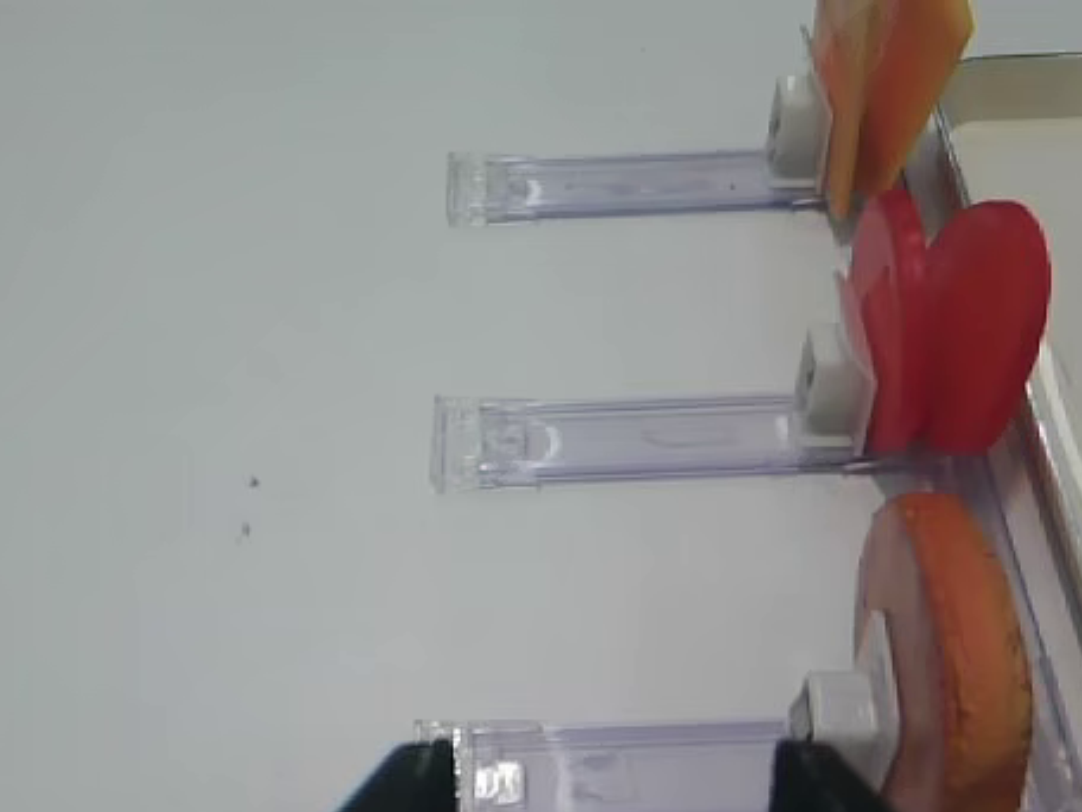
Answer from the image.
Let's figure out how wide the red tomato slice @ [990, 262] is. (in mm)
Answer: 30 millimeters
What size is the red tomato slice @ [990, 262] along its longest edge?
A: 127 millimeters
B: 72 millimeters
Answer: B
What distance is the red tomato slice @ [990, 262] from the camera at?
A: 332 millimeters
B: 513 millimeters
Answer: A
